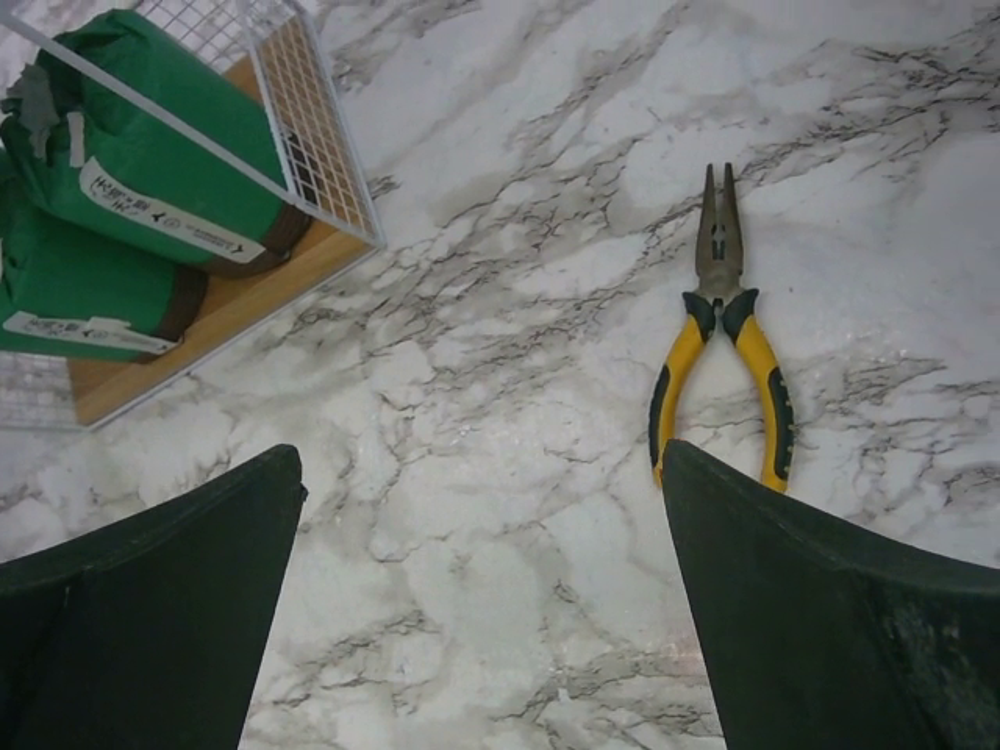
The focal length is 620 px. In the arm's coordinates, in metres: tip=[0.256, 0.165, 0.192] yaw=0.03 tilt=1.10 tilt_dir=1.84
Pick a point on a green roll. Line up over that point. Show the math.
Green roll: at (99, 163)
Going straight down, the gripper lands at: (642, 471)
Gap right in the picture ≈ -0.221 m
Gap up in the picture ≈ 0.148 m
Picture right, in the arm's axes = (cos(yaw), sin(yaw)) = (cos(0.03), sin(0.03)) = (1.000, 0.030)
Picture up, in the arm's axes = (-sin(yaw), cos(yaw)) = (-0.030, 1.000)
Move = gap right · picture right + gap up · picture up = -0.221 · (1.000, 0.030) + 0.148 · (-0.030, 1.000) = (-0.225, 0.141) m
New position = tip + move = (0.256, 0.165) + (-0.225, 0.141) = (0.031, 0.306) m
Length of the move = √((-0.225)² + 0.141²) = 0.266 m
Lined up already (within 0.02 m)? 0.266 ≥ 0.02, so no
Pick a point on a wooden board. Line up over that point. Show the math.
Wooden board: at (238, 303)
Going straight down, the gripper lands at: (642, 471)
Gap right in the picture ≈ -0.262 m
Gap up in the picture ≈ 0.116 m
Picture right, in the arm's axes = (cos(yaw), sin(yaw)) = (cos(0.03), sin(0.03)) = (1.000, 0.030)
Picture up, in the arm's axes = (-sin(yaw), cos(yaw)) = (-0.030, 1.000)
Move = gap right · picture right + gap up · picture up = -0.262 · (1.000, 0.030) + 0.116 · (-0.030, 1.000) = (-0.265, 0.108) m
New position = tip + move = (0.256, 0.165) + (-0.265, 0.108) = (-0.009, 0.273) m
Length of the move = √((-0.265)² + 0.108²) = 0.286 m
Lined up already (within 0.02 m)? 0.286 ≥ 0.02, so no
